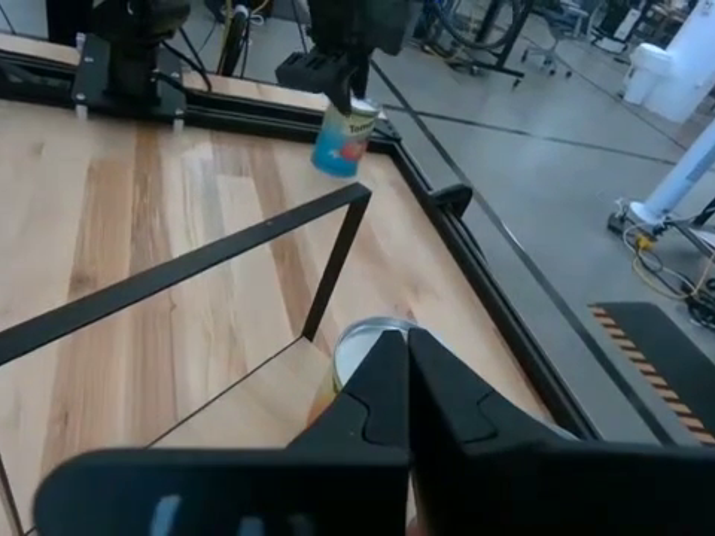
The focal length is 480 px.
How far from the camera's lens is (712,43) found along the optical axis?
4.84 metres

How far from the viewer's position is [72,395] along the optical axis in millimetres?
312

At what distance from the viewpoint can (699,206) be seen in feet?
11.84

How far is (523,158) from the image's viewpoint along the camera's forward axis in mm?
3684

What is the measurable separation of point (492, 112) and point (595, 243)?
1800 millimetres

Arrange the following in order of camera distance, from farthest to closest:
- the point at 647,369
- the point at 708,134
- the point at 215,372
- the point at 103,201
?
the point at 708,134 > the point at 647,369 > the point at 103,201 > the point at 215,372

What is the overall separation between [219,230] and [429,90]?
13.452 ft

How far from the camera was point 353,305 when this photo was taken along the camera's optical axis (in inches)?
18.31

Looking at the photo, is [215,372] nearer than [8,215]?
Yes

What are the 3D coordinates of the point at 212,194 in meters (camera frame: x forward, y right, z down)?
(0.530, -0.161, -0.081)

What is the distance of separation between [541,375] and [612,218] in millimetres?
3309

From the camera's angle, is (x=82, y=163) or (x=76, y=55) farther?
(x=76, y=55)

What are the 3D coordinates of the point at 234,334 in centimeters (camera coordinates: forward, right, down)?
(39.5, -10.1, 5.5)

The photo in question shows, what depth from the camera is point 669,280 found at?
2921mm

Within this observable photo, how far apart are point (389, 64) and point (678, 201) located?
103.68 inches

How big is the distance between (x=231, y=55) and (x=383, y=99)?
98.02 inches

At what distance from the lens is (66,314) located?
15.6cm

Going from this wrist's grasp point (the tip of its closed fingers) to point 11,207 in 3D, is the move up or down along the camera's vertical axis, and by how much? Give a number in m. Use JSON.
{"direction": "up", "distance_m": 0.073}

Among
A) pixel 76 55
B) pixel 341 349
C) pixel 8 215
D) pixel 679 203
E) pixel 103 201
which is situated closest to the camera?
pixel 341 349

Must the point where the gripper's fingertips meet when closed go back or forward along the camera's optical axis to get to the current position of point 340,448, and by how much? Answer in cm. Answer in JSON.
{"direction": "back", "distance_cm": 5.2}

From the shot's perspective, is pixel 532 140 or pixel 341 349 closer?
pixel 341 349

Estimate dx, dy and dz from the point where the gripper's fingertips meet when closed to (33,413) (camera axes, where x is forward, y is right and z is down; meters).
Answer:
(0.186, -0.212, 0.071)

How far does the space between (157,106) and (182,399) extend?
0.41 meters

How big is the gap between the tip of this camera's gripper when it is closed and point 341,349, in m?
0.12

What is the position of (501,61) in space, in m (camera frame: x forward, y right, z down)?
(4.978, 1.475, -2.122)

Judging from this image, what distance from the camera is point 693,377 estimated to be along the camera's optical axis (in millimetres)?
2234

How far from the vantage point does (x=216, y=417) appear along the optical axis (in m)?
0.28
